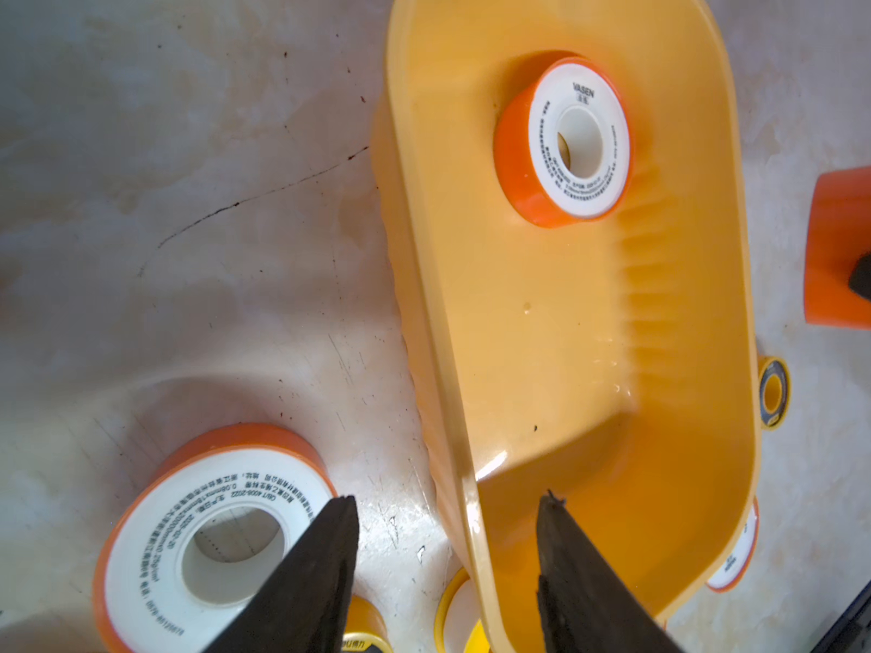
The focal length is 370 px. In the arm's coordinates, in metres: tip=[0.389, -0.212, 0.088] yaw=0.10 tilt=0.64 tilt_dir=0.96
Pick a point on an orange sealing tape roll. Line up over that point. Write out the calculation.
Orange sealing tape roll: at (563, 132)
Spot straight below the gripper: (366, 439)
Offset right in the image ≈ 0.095 m
Offset up in the image ≈ 0.135 m
Image right, in the arm's axes = (cos(yaw), sin(yaw)) = (cos(0.10), sin(0.10)) = (0.995, 0.100)
Image up, in the arm's axes = (-sin(yaw), cos(yaw)) = (-0.100, 0.995)
Move = offset right × image right + offset up × image up = 0.095 × (0.995, 0.100) + 0.135 × (-0.100, 0.995) = (0.081, 0.144) m
New position = tip + move = (0.389, -0.212) + (0.081, 0.144) = (0.470, -0.068) m
Length of the move = √(0.081² + 0.144²) = 0.165 m
Lined up before the move (within 0.02 m)? 0.165 ≥ 0.02, so no
